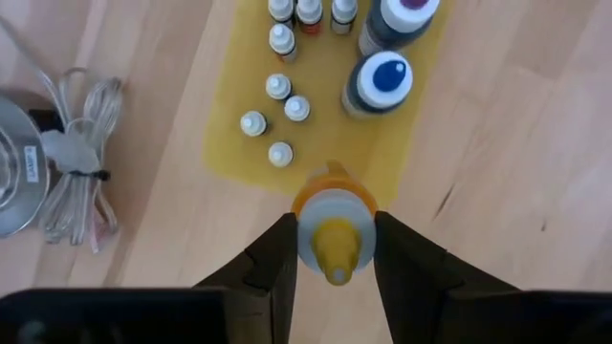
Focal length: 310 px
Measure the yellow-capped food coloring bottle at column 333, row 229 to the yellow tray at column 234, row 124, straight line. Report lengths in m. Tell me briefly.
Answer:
Roughly 0.191 metres in a straight line.
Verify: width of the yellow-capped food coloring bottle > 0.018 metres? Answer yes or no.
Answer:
yes
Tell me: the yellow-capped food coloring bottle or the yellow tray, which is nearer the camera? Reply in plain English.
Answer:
The yellow-capped food coloring bottle, by the look of it.
